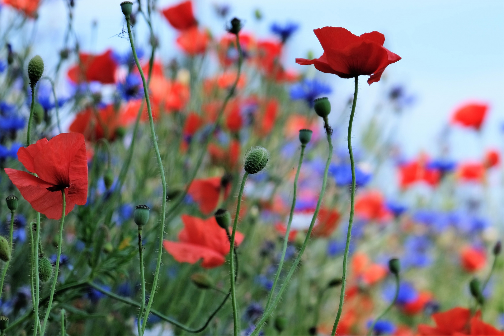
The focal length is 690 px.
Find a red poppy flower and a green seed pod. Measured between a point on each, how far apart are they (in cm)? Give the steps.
Red poppy flower: at (351, 54), depth ≈ 46.8 cm
Green seed pod: at (35, 70), depth ≈ 46.7 cm
Difference across the image ≈ 21.6 cm
Depth difference = 46.8 - 46.7 = 0.1 cm
Distance = √(difference across the image² + depth difference²) = √(21.6² + 0.1²) = 21.6 cm
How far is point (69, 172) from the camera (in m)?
0.453
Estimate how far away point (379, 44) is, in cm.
46.9
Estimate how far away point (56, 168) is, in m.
0.452
